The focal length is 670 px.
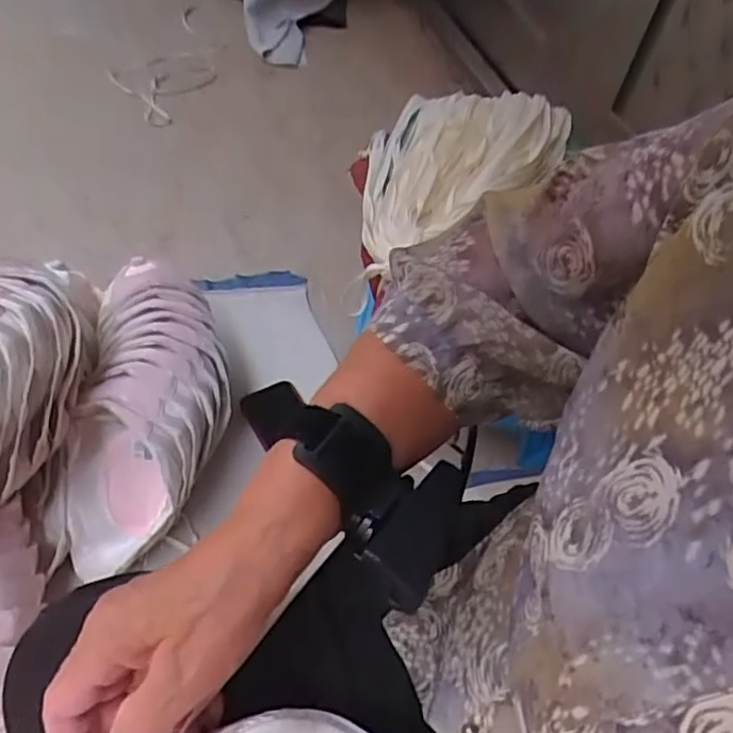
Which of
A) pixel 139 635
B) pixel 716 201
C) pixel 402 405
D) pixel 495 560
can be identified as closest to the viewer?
pixel 716 201

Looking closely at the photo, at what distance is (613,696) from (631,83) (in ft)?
3.636

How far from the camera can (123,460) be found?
78.6cm

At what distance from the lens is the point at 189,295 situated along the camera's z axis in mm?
919

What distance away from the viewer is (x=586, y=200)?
11.72 inches

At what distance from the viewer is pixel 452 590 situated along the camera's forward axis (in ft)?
1.265

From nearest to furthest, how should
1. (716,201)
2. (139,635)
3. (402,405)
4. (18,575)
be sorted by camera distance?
(716,201) → (139,635) → (402,405) → (18,575)

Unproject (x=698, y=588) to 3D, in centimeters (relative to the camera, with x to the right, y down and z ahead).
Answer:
(10.2, 6.9, 20.8)

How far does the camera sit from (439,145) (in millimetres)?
771

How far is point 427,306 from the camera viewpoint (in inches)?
12.55

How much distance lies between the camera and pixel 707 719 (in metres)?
0.193

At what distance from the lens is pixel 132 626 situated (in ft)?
0.884

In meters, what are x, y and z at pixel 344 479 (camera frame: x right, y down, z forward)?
(-0.010, 0.051, 0.302)

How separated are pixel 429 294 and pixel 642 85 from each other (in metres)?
0.951

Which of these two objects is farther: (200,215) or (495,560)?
(200,215)

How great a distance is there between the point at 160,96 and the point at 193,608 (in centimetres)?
154.6

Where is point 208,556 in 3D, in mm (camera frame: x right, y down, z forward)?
(-67, 81, 288)

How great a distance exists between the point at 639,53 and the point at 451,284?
96.0cm

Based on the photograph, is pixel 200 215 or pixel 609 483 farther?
pixel 200 215

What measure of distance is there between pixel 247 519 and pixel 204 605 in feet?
0.128

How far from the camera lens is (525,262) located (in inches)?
12.40

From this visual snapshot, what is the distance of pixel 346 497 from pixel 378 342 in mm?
73

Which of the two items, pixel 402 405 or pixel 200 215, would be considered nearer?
pixel 402 405
